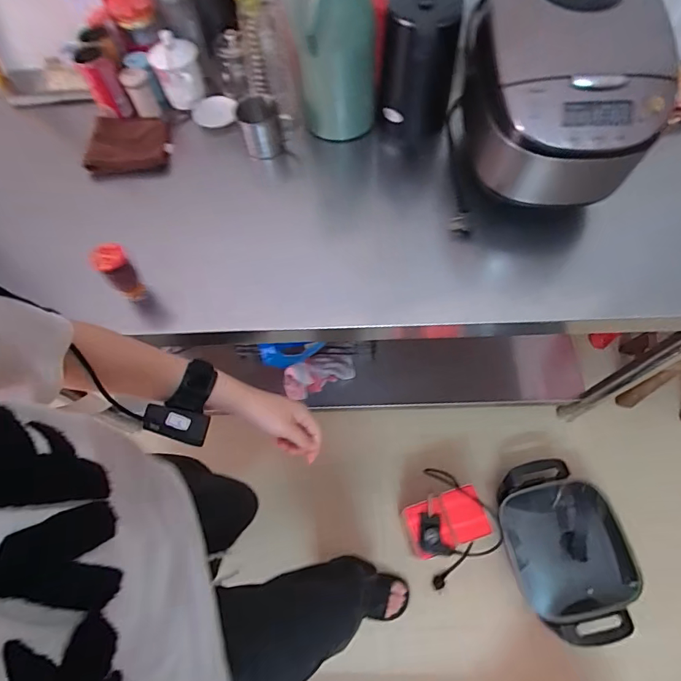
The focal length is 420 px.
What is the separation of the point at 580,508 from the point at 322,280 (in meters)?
0.970

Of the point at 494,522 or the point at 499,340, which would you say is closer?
the point at 494,522

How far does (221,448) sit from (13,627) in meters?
1.018

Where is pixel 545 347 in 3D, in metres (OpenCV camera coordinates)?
(0.760, 0.026, 1.556)

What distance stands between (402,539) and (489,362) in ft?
1.815

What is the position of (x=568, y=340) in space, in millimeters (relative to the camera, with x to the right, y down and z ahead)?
(819, 1, 1509)

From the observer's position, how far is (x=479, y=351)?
3.869 feet

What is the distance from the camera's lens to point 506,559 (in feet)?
3.667

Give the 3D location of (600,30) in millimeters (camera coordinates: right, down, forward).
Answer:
(368, -438, 595)

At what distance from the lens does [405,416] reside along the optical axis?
127.0 centimetres

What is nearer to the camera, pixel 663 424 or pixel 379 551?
pixel 379 551

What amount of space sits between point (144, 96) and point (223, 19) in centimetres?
20.9

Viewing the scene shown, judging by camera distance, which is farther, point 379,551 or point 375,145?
point 379,551

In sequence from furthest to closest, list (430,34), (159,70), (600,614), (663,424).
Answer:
1. (663,424)
2. (600,614)
3. (159,70)
4. (430,34)

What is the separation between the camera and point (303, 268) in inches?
40.66

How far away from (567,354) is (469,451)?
0.578 meters

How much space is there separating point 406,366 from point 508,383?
0.936 ft

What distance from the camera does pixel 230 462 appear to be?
1.197 m

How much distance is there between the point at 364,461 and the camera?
1.246 metres

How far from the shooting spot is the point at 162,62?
0.777m

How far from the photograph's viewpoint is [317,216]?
94.9 cm

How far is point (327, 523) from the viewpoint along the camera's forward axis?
1.199 metres

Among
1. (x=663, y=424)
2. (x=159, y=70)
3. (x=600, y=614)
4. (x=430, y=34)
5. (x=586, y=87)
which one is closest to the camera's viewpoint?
(x=586, y=87)
